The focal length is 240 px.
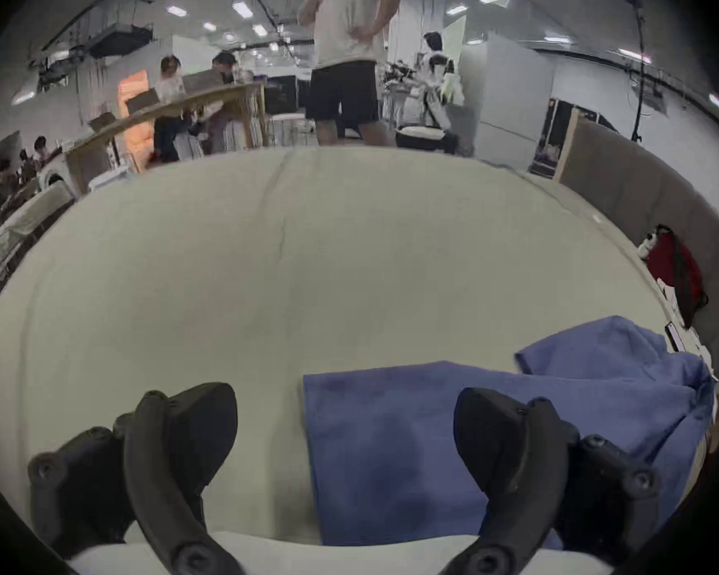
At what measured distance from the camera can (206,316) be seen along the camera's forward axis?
0.520 feet

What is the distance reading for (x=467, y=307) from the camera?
0.190 metres

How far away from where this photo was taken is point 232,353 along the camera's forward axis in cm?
14.1

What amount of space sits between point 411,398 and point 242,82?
5.162ft

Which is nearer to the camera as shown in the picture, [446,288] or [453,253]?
[446,288]

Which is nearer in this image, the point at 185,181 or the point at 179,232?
the point at 179,232

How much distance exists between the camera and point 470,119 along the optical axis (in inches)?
88.21

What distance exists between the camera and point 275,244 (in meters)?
0.230

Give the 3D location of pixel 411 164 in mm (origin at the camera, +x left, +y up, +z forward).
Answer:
(-122, 278, 487)

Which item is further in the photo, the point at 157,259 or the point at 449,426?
the point at 157,259

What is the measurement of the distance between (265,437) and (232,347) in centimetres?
6.6

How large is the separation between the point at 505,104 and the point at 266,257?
321.3 centimetres

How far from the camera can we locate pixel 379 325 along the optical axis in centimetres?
17.0

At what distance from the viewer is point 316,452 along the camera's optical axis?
0.102m

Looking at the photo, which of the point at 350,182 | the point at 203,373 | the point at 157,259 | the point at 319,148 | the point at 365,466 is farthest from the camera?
the point at 319,148

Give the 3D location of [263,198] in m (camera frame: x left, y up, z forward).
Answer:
(0.137, 0.128, 0.308)

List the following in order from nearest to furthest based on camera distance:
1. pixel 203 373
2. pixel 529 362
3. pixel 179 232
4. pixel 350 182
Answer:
pixel 203 373 → pixel 529 362 → pixel 179 232 → pixel 350 182

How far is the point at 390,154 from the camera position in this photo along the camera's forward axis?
1.822ft

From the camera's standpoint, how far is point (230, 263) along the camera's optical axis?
20.4cm

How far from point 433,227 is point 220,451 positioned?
29.4 centimetres

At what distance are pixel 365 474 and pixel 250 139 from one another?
1582 millimetres

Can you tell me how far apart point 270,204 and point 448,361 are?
282 millimetres

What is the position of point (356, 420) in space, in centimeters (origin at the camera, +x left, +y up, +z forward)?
(0.1, -7.3, 11.7)
